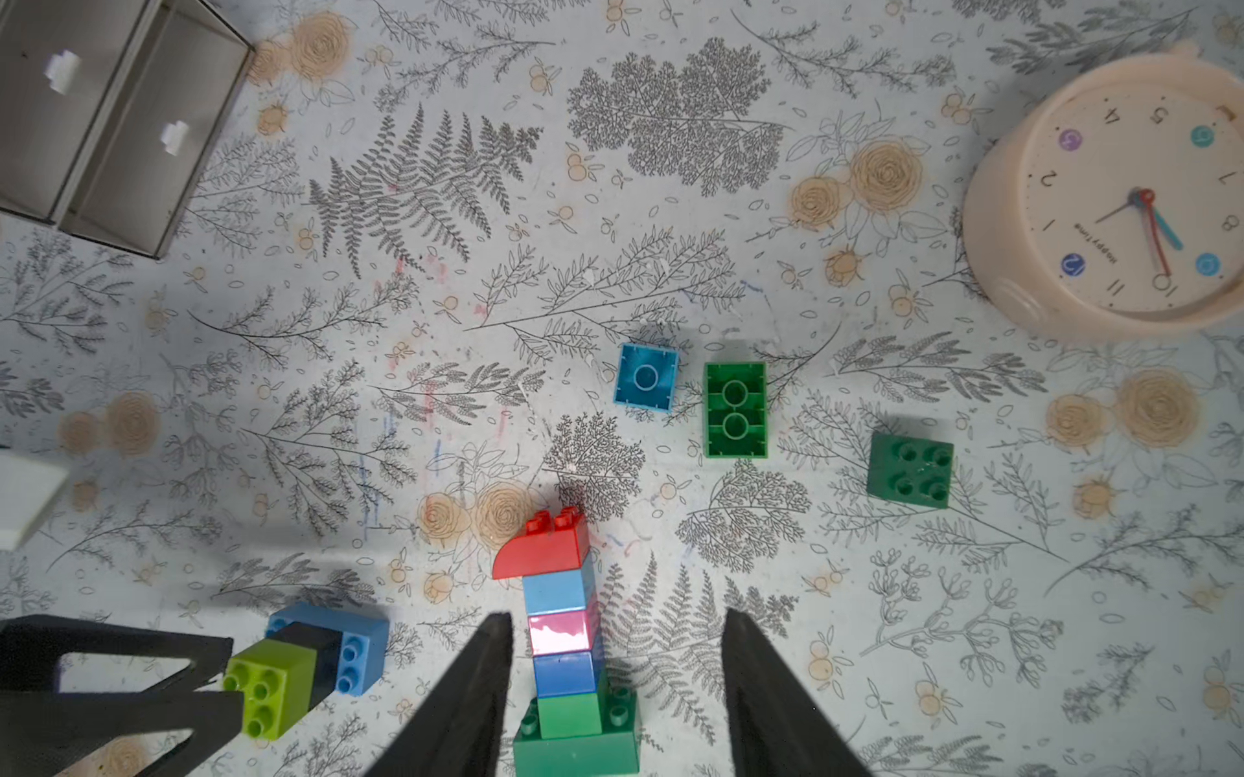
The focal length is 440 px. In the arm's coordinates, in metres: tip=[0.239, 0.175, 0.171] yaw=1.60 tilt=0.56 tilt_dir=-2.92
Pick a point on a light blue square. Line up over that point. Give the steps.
Light blue square: at (646, 377)
Spot straight below the gripper: (650, 507)
Error right in the image ≈ -0.002 m
Error up in the image ≈ 0.068 m
Image right, in the arm's axes = (cos(yaw), sin(yaw)) = (cos(1.60), sin(1.60)) = (-0.029, 1.000)
Image up, in the arm's axes = (-sin(yaw), cos(yaw)) = (-1.000, -0.029)
Move = error right × image right + error up × image up = -0.002 × (-0.029, 1.000) + 0.068 × (-1.000, -0.029) = (-0.068, -0.004) m
Goal = tip + move = (0.239, 0.175) + (-0.068, -0.004) = (0.171, 0.171) m
Length of the move = √((-0.068)² + (-0.004)²) = 0.068 m
Lined up before moving (within 0.02 m)? 0.068 ≥ 0.02, so no
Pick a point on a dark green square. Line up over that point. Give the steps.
Dark green square: at (911, 467)
Spot straight below the gripper: (650, 507)
Error right in the image ≈ 0.135 m
Error up in the image ≈ 0.024 m
Image right, in the arm's axes = (cos(yaw), sin(yaw)) = (cos(1.60), sin(1.60)) = (-0.029, 1.000)
Image up, in the arm's axes = (-sin(yaw), cos(yaw)) = (-1.000, -0.029)
Move = error right × image right + error up × image up = 0.135 × (-0.029, 1.000) + 0.024 × (-1.000, -0.029) = (-0.028, 0.134) m
Goal = tip + move = (0.239, 0.175) + (-0.028, 0.134) = (0.211, 0.309) m
Length of the move = √((-0.028)² + 0.134²) = 0.137 m
Lined up before moving (within 0.02 m)? 0.137 ≥ 0.02, so no
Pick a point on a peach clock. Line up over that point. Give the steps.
Peach clock: at (1119, 195)
Spot straight below the gripper: (650, 507)
Error right in the image ≈ 0.228 m
Error up in the image ≈ 0.149 m
Image right, in the arm's axes = (cos(yaw), sin(yaw)) = (cos(1.60), sin(1.60)) = (-0.029, 1.000)
Image up, in the arm's axes = (-sin(yaw), cos(yaw)) = (-1.000, -0.029)
Move = error right × image right + error up × image up = 0.228 × (-0.029, 1.000) + 0.149 × (-1.000, -0.029) = (-0.156, 0.224) m
Goal = tip + move = (0.239, 0.175) + (-0.156, 0.224) = (0.083, 0.399) m
Length of the move = √((-0.156)² + 0.224²) = 0.273 m
Lined up before moving (within 0.02 m)? 0.273 ≥ 0.02, so no
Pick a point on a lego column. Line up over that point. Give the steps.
Lego column: at (565, 645)
Spot straight below the gripper: (650, 507)
Error right in the image ≈ -0.043 m
Error up in the image ≈ -0.062 m
Image right, in the arm's axes = (cos(yaw), sin(yaw)) = (cos(1.60), sin(1.60)) = (-0.029, 1.000)
Image up, in the arm's axes = (-sin(yaw), cos(yaw)) = (-1.000, -0.029)
Move = error right × image right + error up × image up = -0.043 × (-0.029, 1.000) + (-0.062) × (-1.000, -0.029) = (0.063, -0.041) m
Goal = tip + move = (0.239, 0.175) + (0.063, -0.041) = (0.302, 0.134) m
Length of the move = √(0.063² + (-0.041)²) = 0.075 m
Lined up before moving (within 0.02 m)? 0.075 ≥ 0.02, so no
